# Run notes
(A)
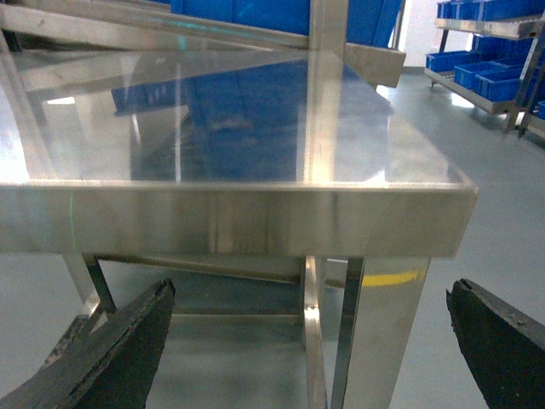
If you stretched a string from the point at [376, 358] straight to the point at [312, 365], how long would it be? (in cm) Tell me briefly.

Roughly 59.9 centimeters.

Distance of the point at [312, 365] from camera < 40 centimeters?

no

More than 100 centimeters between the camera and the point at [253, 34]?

no

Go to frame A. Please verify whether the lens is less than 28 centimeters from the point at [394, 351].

yes

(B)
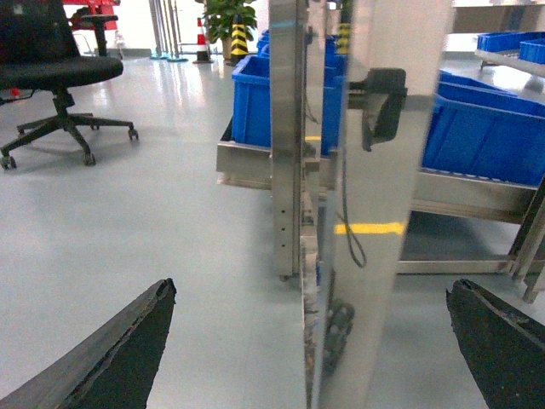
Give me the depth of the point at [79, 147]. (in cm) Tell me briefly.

About 183.8 centimeters from the camera.

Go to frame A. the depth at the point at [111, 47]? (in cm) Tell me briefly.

Depth: 67.0 centimeters.

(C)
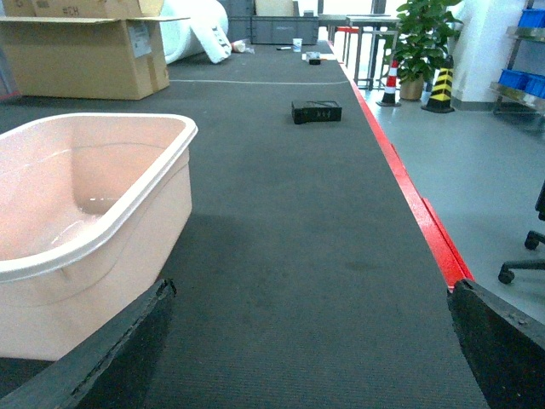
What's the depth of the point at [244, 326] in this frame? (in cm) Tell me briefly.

About 35.7 centimeters from the camera.

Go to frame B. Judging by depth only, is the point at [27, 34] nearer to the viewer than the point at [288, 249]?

no

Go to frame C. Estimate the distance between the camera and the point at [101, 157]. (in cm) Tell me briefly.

50.4 centimeters or so.

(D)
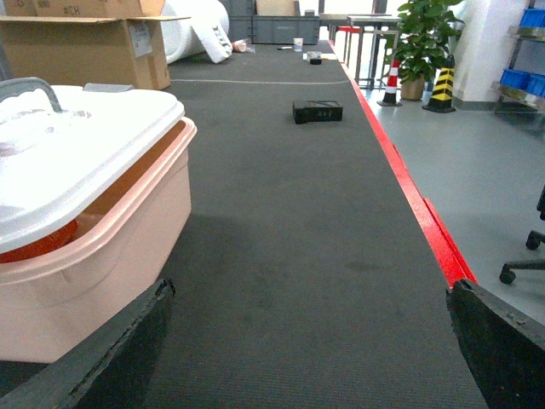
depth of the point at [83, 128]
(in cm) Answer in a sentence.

It's about 30.5 centimeters away.

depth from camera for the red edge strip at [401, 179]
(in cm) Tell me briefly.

66.7 centimeters from the camera.

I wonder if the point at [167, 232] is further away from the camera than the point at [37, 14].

no

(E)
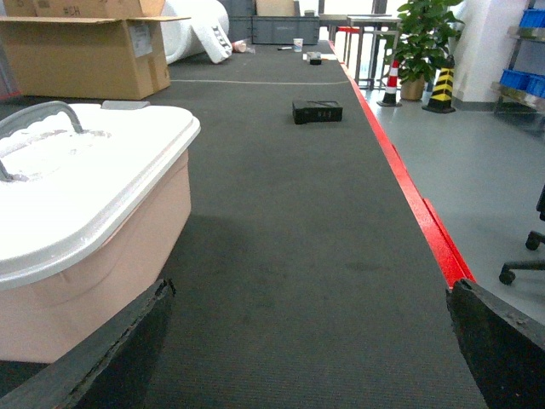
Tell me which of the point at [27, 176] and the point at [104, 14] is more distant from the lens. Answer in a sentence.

The point at [104, 14] lies farther out.

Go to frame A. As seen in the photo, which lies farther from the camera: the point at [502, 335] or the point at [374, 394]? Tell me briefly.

The point at [374, 394], by depth.

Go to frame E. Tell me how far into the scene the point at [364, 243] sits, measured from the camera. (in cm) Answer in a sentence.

It's roughly 48.1 centimeters from the lens.

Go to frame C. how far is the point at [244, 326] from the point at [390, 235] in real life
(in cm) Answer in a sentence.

That's roughly 25.9 centimeters.

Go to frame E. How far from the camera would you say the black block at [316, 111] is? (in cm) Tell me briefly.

Around 95.9 centimeters.

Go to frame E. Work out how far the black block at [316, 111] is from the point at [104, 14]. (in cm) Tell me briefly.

roughly 74.9 centimeters

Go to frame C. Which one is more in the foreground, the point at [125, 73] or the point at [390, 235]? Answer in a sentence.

That's the point at [390, 235].

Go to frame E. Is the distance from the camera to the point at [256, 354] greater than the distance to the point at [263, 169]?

no

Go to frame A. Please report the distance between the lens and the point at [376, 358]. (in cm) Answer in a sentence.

It's about 22.6 centimeters away.

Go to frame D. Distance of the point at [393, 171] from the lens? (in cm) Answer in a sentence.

I'd say 69.8 centimeters.

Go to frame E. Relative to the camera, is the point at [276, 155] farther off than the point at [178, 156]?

yes

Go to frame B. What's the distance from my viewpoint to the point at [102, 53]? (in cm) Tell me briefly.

Looks like 183.9 centimeters.

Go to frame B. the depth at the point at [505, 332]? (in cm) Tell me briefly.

About 7.7 centimeters from the camera.

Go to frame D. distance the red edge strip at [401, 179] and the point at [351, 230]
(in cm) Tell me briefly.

Somewhere around 22.3 centimeters.

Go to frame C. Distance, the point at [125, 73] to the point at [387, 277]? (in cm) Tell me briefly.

~110.6 centimeters

